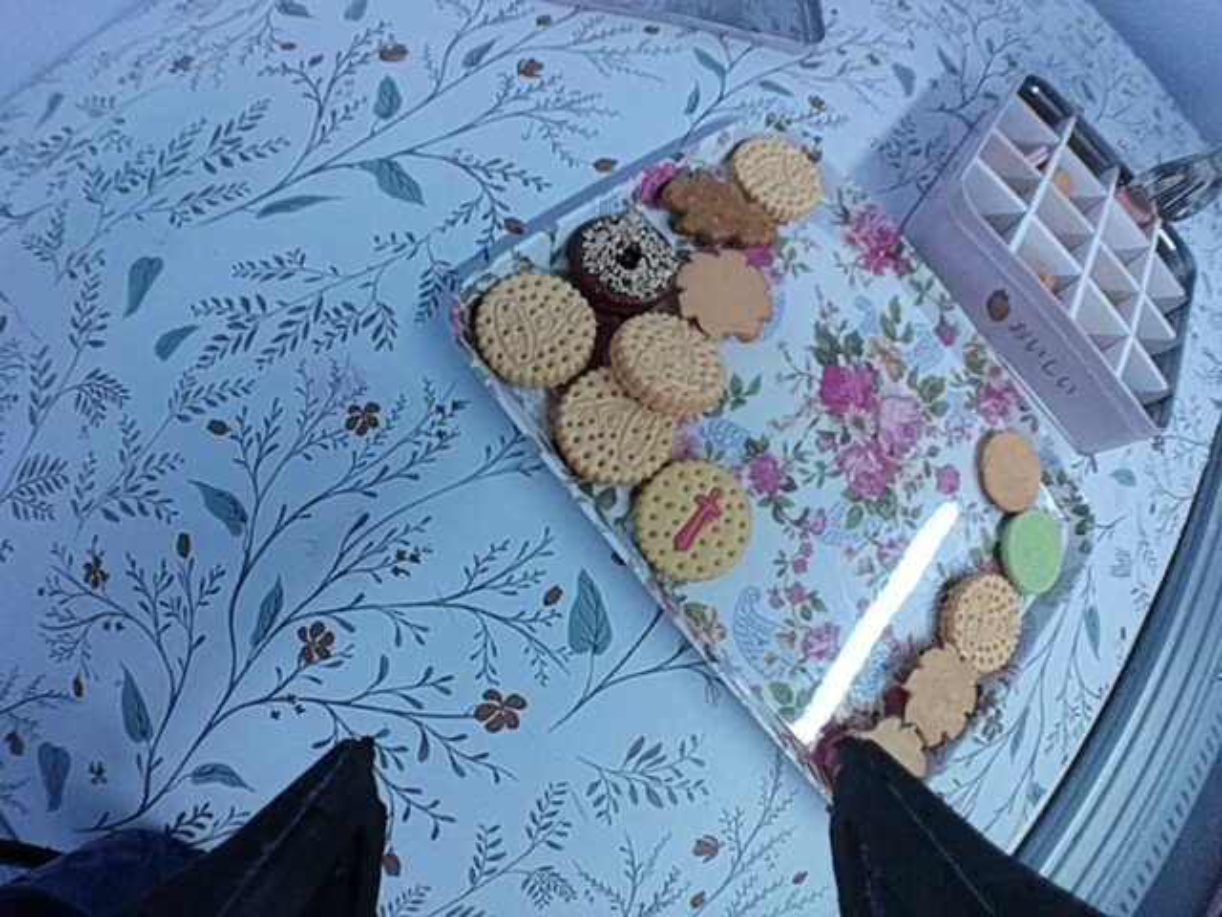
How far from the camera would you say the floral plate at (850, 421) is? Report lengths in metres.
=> 0.281 m.
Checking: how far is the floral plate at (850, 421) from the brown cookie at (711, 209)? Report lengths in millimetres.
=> 115 mm.
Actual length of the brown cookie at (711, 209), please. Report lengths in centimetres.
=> 5.6 cm.
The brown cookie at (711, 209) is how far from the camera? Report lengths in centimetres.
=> 28.0 cm.
